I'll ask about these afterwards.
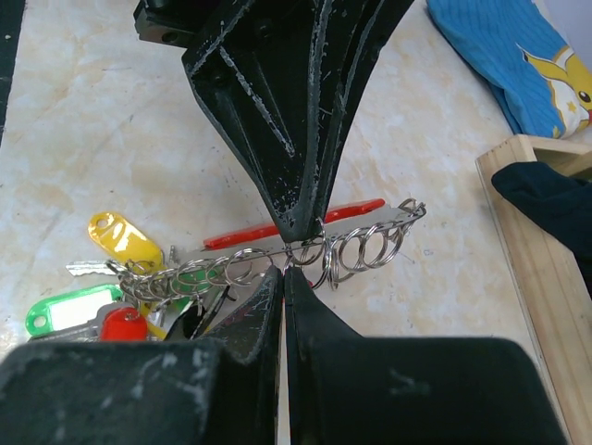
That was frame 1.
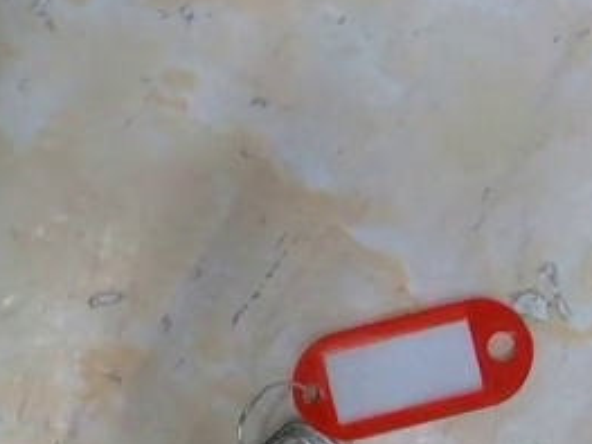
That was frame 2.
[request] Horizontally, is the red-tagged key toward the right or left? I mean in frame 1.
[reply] left
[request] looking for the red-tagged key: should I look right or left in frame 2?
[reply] right
